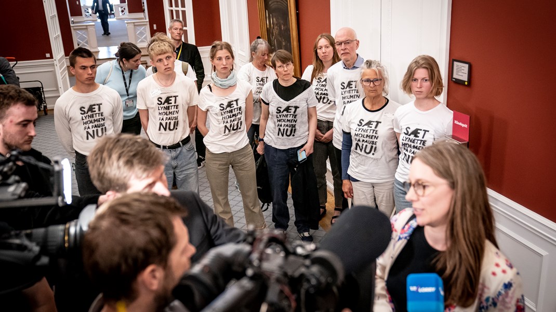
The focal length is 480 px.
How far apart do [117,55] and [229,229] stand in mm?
4006

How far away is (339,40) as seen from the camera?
4.10 m

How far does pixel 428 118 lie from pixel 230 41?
22.5 ft

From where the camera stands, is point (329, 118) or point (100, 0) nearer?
point (329, 118)

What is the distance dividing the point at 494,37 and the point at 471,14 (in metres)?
0.26

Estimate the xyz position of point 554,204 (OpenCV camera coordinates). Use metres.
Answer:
(1.52, 0.26, 2.63)

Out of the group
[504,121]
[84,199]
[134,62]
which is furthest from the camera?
[134,62]

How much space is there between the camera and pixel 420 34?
348 cm

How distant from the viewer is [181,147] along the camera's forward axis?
4094 mm

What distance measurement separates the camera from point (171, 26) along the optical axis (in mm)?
6578

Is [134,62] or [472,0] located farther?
[134,62]

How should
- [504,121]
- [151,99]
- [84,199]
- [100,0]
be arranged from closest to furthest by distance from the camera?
[84,199]
[504,121]
[151,99]
[100,0]

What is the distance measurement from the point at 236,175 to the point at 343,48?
144 cm

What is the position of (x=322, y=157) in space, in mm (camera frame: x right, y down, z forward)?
(427, 17, 4594)

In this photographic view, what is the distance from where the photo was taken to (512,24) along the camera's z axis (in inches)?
107

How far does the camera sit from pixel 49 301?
80.8 inches

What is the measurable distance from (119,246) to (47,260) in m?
0.42

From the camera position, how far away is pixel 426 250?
177cm

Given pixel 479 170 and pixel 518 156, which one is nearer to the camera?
pixel 479 170

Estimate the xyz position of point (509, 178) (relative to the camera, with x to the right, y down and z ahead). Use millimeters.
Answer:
(1412, 135, 2914)

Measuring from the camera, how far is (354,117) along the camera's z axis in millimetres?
3562

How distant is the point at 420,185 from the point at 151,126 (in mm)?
2836

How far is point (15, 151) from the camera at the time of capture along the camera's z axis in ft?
5.08
